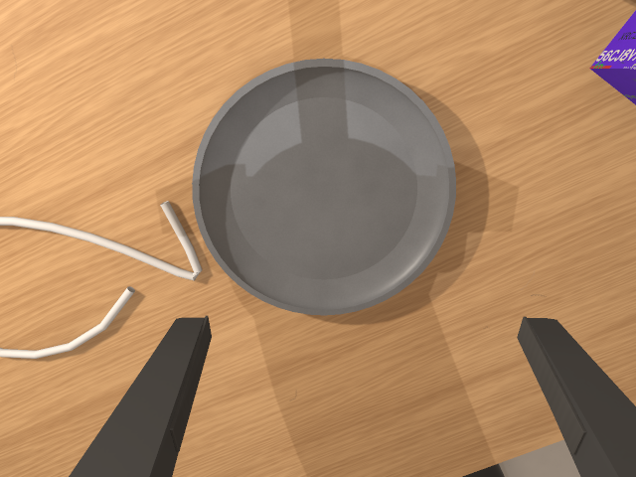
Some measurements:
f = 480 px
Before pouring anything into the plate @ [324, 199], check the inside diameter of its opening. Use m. 0.132
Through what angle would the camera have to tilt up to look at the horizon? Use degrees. 70
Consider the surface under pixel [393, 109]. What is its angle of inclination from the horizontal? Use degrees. 21
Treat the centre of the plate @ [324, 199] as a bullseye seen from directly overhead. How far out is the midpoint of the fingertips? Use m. 0.008
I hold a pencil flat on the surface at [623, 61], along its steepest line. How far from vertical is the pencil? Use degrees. 0
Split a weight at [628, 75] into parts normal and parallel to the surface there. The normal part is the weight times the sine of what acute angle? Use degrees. 0
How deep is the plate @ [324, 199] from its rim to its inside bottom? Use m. 0.009
